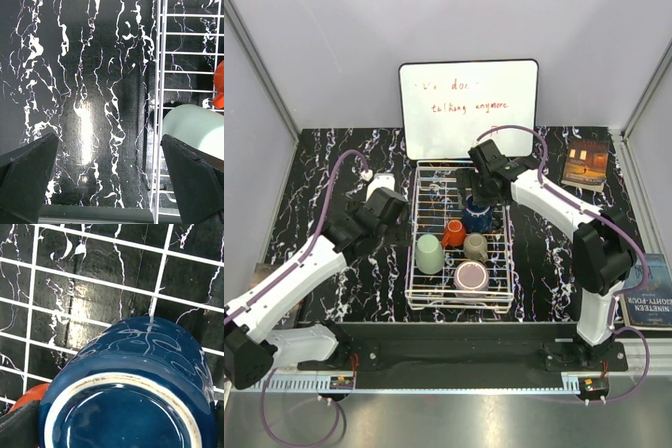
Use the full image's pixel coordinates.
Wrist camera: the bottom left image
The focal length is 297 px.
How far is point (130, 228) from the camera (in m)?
0.22
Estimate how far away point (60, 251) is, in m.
0.23
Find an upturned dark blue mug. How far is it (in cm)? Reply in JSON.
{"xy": [125, 434], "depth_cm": 12.4}
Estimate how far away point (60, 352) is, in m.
0.26
